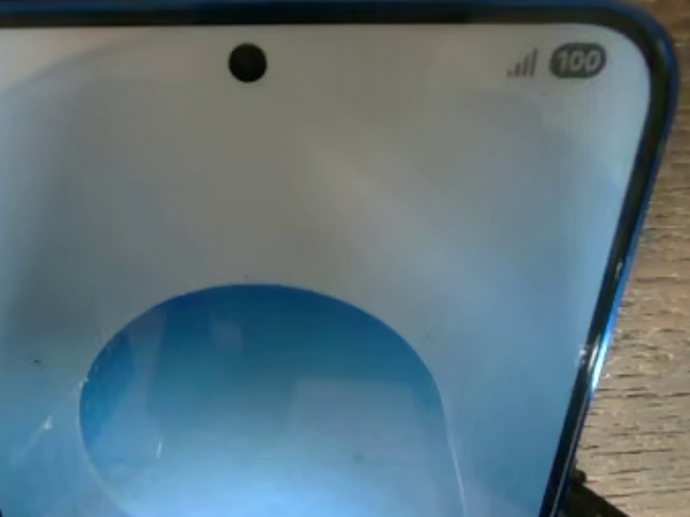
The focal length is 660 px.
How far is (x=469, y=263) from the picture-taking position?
67 millimetres

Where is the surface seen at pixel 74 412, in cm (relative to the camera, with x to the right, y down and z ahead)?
(-3.1, 1.7, 7.2)

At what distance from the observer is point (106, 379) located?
7.0cm

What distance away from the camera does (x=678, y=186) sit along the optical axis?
3.03 inches

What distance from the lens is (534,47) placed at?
2.26 inches

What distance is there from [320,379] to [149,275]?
0.022 meters

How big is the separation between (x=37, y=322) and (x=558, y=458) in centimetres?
6.1

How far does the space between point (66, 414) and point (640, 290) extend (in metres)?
0.069

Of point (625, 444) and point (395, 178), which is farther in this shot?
point (625, 444)

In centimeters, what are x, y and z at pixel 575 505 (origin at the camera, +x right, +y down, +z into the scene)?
(2.9, 3.1, 8.6)

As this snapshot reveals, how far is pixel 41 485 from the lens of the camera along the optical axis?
3.02 inches

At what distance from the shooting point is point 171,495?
0.078 m

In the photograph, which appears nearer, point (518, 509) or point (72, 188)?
point (72, 188)

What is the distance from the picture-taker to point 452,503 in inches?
3.21

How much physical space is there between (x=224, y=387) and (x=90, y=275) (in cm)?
1.9

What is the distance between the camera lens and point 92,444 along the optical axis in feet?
0.244

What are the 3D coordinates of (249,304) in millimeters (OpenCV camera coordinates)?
(-10, 5, 67)

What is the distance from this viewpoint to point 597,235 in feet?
0.218

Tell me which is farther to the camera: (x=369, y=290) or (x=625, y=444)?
(x=625, y=444)

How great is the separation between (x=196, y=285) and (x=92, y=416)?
0.071 ft
